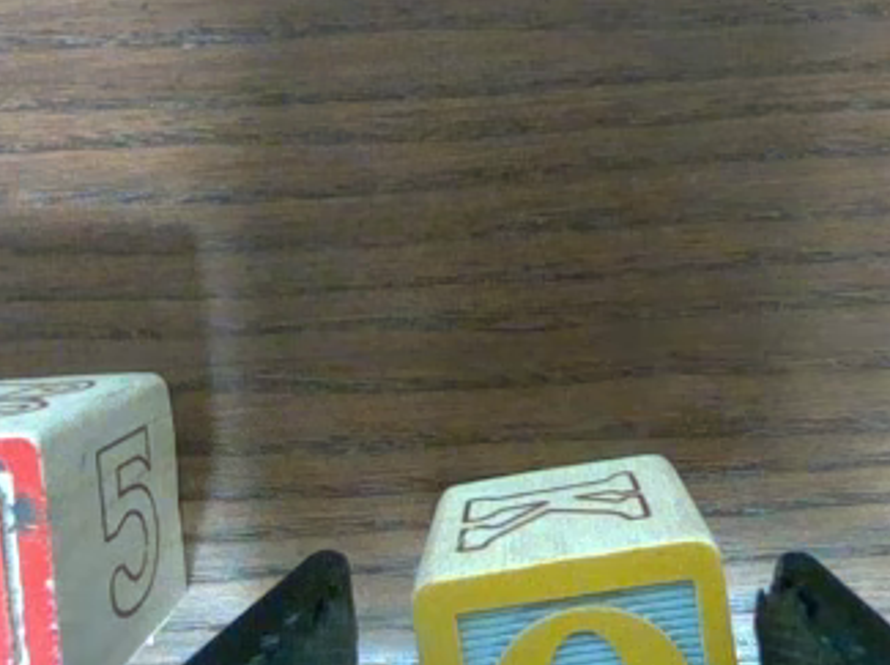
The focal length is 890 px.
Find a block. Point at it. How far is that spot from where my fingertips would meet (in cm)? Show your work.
Where the fingertips would meet: at (543, 606), depth ≈ 9.5 cm
Block: at (579, 663), depth ≈ 8.2 cm
Forward = object depth - fingertip depth = 8.2 - 9.5 = -1.3 cm
Right of the fingertips ≈ 0.3 cm
Down from the fingertips ≈ 0.1 cm
Distance = √(forward² + right² + down²) = √((-1.3)² + 0.3² + 0.1²) = 1.3 cm
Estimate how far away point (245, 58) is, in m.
0.106
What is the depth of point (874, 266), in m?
0.110
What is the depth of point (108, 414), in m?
0.093
